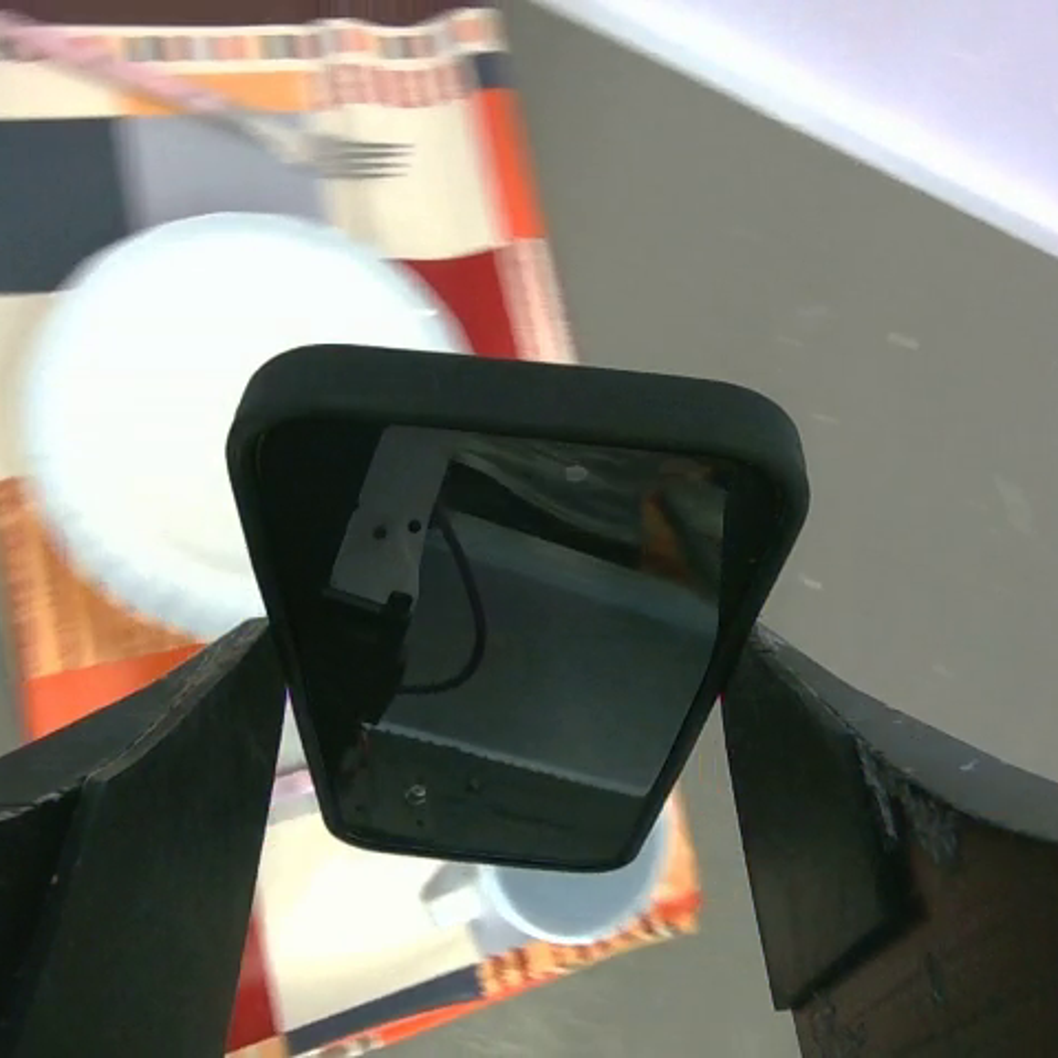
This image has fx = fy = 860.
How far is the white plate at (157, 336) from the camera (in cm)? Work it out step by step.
Physical size ≈ 19.9 cm
Edge pixels: (78, 563), (331, 230)
Size in pixels = √((331 - 78)² + (563 - 230)²) = 418 px
Depth = focal length · physical size / size in pixels = 860 · 19.9 / 418 = 40.9 cm
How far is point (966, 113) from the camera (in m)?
0.567
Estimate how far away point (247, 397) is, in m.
0.107
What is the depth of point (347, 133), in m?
0.479
